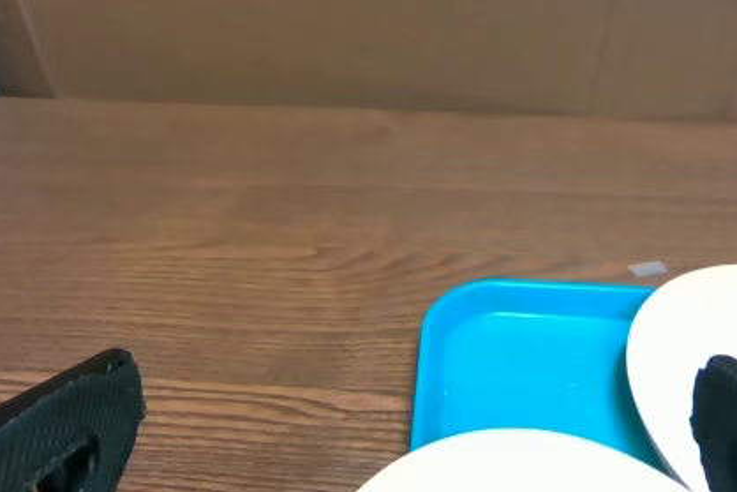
Moving straight along its axis, the tool tip reaches the level of the tray at (522, 362) after 6.6 inches.
The arm's lateral step to align the jaws with the tray at (522, 362) is 2.2 inches right.
